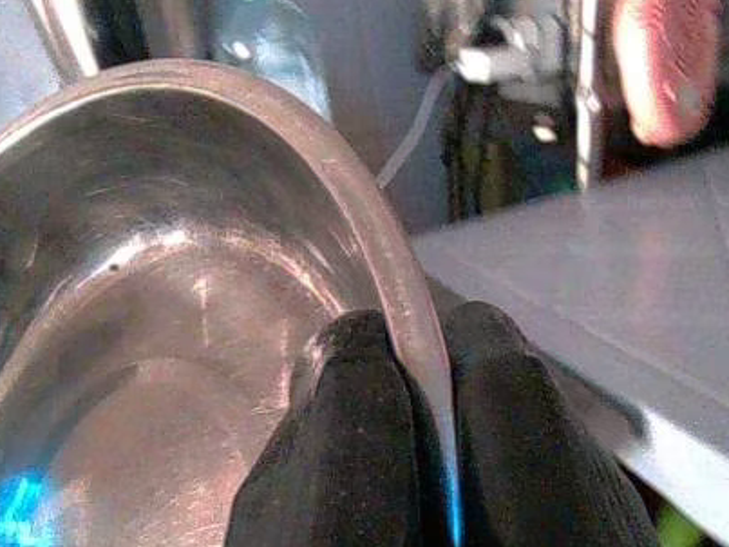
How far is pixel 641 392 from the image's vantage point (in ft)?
1.179

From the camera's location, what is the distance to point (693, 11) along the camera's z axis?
59.5cm

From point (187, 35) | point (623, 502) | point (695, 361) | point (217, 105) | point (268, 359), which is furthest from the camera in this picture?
point (187, 35)

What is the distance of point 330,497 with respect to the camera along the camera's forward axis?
0.060 metres

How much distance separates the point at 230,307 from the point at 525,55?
2.132 ft

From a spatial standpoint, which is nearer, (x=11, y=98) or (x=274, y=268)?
(x=274, y=268)

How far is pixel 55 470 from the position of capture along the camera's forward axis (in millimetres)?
160

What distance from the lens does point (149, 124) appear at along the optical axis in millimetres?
129

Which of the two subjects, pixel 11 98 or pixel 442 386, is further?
pixel 11 98

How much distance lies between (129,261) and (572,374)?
28.8 cm

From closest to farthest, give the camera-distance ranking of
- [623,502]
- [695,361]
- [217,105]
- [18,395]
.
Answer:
[623,502], [217,105], [18,395], [695,361]

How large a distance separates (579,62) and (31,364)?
2.043 feet

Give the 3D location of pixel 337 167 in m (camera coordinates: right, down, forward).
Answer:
(-0.003, -0.013, 0.095)

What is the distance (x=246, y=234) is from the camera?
0.142 meters

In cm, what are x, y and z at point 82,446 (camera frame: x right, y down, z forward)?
(-6.2, 3.8, 15.9)

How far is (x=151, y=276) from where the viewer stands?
15.8cm

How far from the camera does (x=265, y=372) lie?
137 mm

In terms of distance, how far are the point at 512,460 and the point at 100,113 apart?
0.100m

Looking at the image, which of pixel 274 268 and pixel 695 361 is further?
pixel 695 361

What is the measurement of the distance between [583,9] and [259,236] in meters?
0.615

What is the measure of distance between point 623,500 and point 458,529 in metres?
0.015

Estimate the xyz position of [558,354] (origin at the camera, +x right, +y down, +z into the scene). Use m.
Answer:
(0.109, 0.045, 0.408)

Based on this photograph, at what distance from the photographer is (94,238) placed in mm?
158
